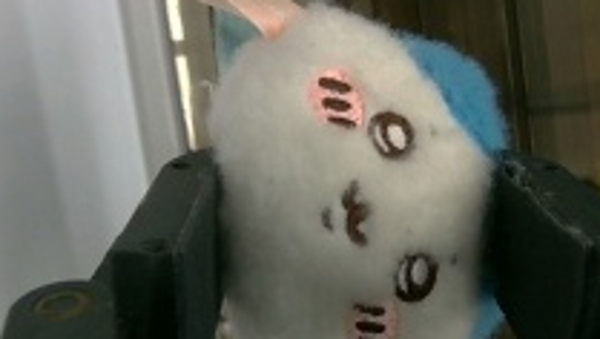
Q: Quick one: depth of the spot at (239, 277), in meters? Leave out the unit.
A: 0.078
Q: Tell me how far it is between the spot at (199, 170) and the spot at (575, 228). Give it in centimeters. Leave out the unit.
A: 4.6
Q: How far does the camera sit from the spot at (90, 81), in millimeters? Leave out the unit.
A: 166
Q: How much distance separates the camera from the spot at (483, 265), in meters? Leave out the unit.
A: 0.083
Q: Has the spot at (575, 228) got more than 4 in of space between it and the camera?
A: No.
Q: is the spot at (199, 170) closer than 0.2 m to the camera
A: Yes.
